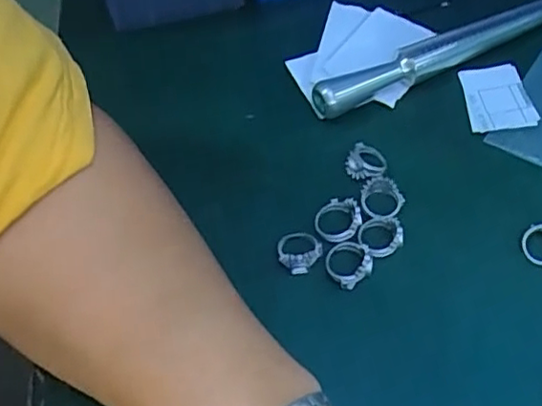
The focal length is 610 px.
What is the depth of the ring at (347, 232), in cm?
31.1
